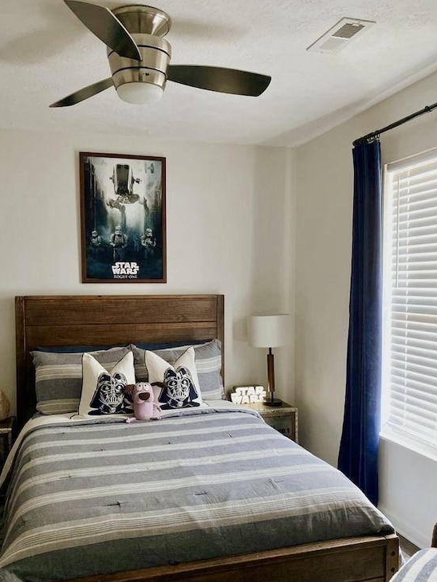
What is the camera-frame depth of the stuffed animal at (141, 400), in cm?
319.9
